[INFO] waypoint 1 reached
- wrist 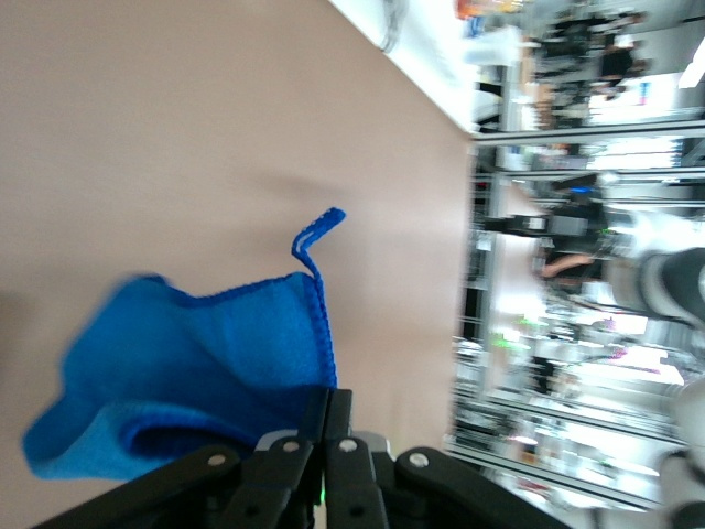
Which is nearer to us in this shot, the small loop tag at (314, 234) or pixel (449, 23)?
small loop tag at (314, 234)

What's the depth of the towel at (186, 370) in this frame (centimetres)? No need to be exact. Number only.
17

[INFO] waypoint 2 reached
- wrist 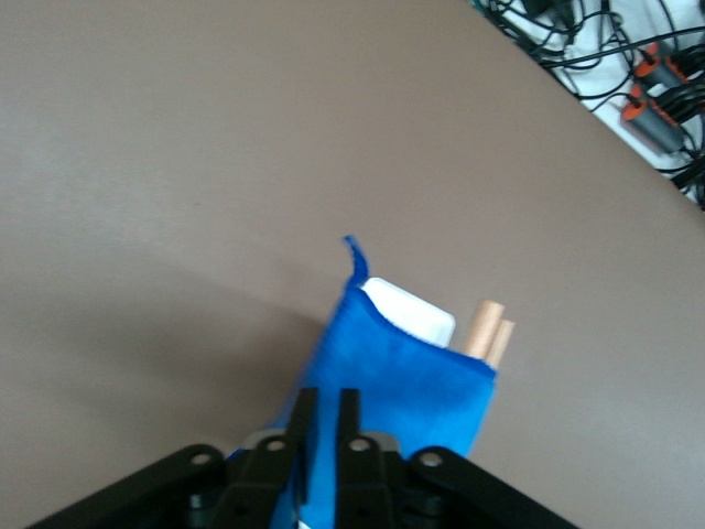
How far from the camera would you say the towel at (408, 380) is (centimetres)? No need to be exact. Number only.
20

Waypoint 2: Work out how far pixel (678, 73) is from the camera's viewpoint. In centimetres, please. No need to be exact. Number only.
53

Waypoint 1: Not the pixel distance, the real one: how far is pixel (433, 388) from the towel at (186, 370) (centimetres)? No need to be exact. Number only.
130

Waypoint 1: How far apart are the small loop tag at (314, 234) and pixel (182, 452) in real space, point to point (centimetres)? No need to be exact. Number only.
11

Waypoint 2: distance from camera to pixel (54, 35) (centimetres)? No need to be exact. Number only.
30

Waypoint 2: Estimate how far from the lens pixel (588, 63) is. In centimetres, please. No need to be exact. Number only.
53

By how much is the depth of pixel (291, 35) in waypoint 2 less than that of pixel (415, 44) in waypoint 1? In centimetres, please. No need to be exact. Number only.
69

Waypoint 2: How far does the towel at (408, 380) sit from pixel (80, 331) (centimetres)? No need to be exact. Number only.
25

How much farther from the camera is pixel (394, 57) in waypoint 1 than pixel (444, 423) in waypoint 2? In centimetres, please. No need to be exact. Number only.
75

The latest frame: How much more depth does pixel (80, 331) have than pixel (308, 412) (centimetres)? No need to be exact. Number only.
16

